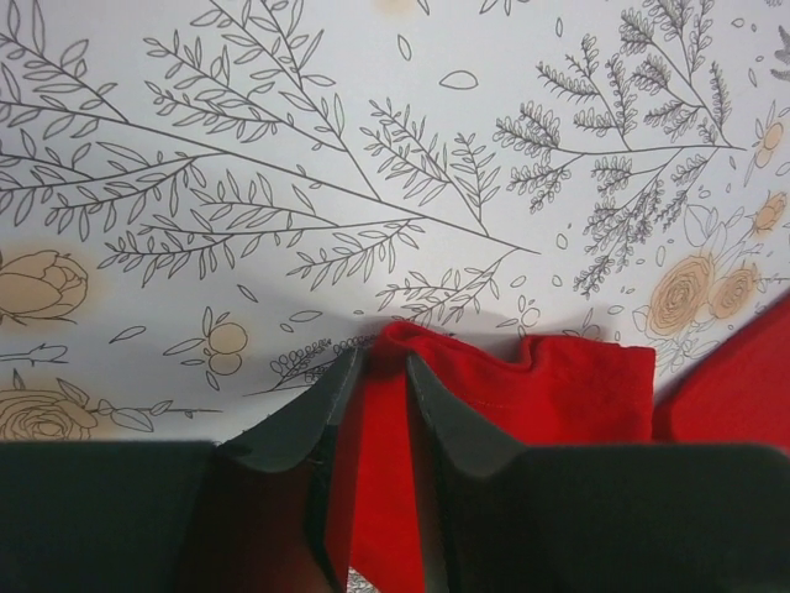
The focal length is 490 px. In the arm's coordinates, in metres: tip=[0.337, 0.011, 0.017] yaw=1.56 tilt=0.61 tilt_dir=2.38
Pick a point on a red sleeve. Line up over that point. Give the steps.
Red sleeve: at (580, 384)
Spot straight below the gripper: (380, 358)
Gap right in the picture ~ 0.083 m
Gap up in the picture ~ -0.029 m
Picture right, in the arm's axes = (cos(yaw), sin(yaw)) = (cos(1.56), sin(1.56)) = (0.011, 1.000)
Picture up, in the arm's axes = (-sin(yaw), cos(yaw)) = (-1.000, 0.011)
Move = gap right * picture right + gap up * picture up = 0.083 * (0.011, 1.000) + (-0.029) * (-1.000, 0.011) = (0.030, 0.083) m
Goal = tip + move = (0.337, 0.011) + (0.030, 0.083) = (0.367, 0.094) m
Length of the move = sqrt(0.030**2 + 0.083**2) = 0.088 m
Lined up already (within 0.02 m)? 0.088 >= 0.02, so no
